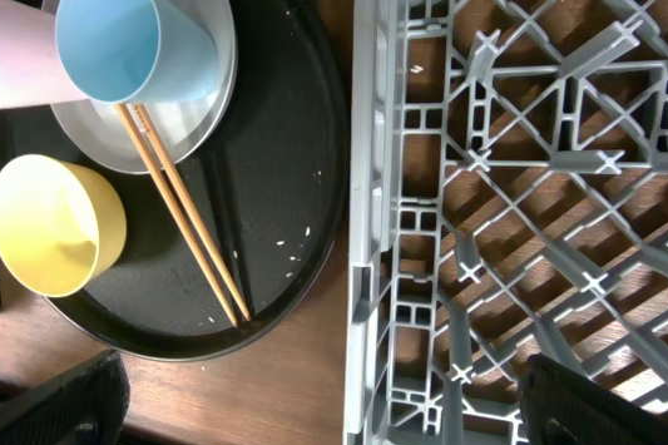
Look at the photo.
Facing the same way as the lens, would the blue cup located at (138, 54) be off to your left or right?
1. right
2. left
2.
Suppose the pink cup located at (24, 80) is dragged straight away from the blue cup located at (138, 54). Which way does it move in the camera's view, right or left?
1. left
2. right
1.
